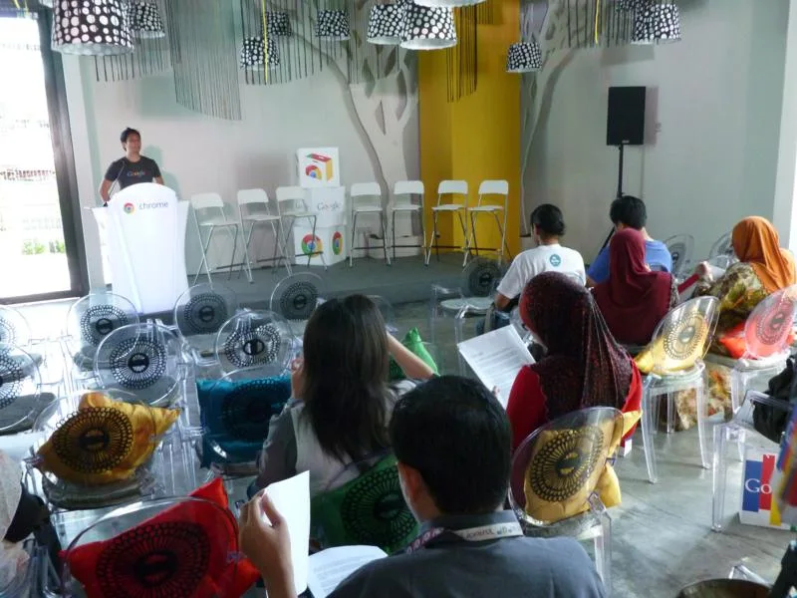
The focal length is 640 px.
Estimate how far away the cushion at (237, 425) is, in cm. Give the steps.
Endpoints: (197, 395), (290, 395)
Actual size ≈ 37.5 cm
Size in the image = 290 − 197 = 93 px
Distance = focal length × actual size / size in the image = 640 × 37.5 / 93 = 258.1 cm
